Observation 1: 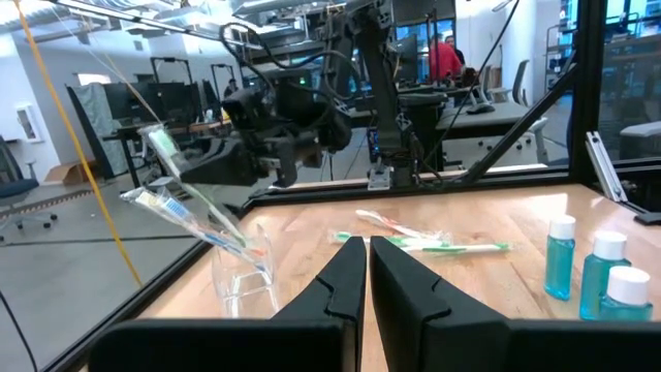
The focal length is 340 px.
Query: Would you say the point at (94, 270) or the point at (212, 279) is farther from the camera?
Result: The point at (94, 270)
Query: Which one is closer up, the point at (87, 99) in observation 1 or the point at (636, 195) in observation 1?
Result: The point at (636, 195) in observation 1
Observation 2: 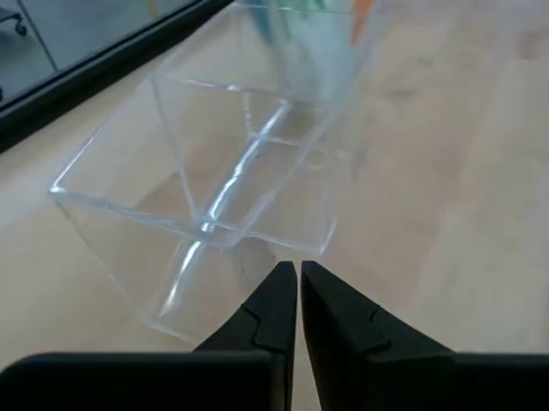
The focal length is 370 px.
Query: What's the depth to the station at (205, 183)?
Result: Around 0.21 metres
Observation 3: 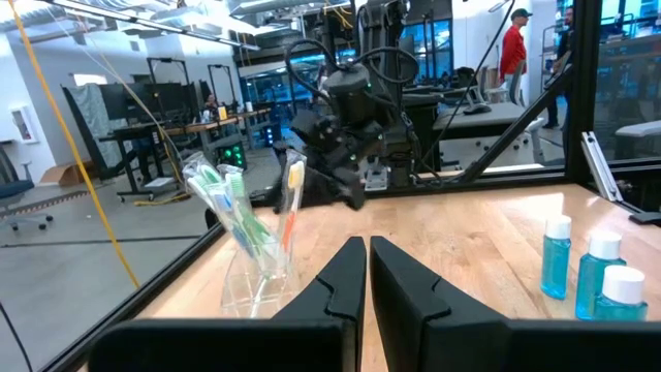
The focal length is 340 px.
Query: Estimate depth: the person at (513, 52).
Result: Around 3.68 metres
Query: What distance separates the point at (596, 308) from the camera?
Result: Around 0.26 metres
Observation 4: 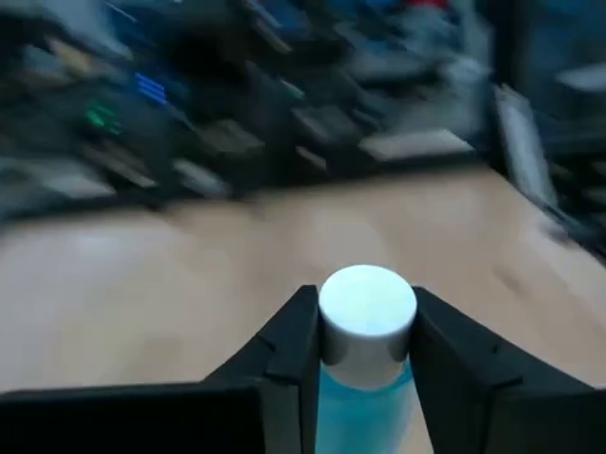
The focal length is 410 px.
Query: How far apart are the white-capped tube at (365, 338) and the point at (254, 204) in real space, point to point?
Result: Around 0.49 metres
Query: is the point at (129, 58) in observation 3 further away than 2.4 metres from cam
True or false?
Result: True
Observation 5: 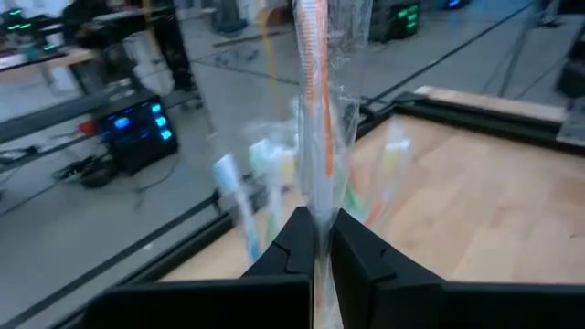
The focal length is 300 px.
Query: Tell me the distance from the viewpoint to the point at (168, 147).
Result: Around 2.35 metres
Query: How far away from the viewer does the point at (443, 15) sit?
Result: Around 4.99 metres
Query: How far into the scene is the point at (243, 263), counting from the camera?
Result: Around 0.36 metres
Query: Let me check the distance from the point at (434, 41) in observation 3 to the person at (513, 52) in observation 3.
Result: Around 0.88 metres
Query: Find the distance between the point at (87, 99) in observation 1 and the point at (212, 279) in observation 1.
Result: Around 4.66 metres
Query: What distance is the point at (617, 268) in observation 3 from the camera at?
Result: Around 0.25 metres
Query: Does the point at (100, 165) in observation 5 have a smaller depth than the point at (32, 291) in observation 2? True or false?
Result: False
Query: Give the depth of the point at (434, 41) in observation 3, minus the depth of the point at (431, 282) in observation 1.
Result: 3.64 metres
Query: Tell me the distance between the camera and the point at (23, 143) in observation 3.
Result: Around 4.62 metres
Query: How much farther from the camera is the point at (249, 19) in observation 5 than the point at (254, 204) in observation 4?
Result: 4.31 metres
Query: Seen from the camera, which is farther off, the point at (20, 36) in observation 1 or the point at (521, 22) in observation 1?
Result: The point at (20, 36) in observation 1
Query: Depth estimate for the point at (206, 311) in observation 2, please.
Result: Around 0.15 metres
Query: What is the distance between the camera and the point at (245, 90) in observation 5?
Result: Around 3.41 metres
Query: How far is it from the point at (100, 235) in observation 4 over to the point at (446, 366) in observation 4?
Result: Around 0.56 metres
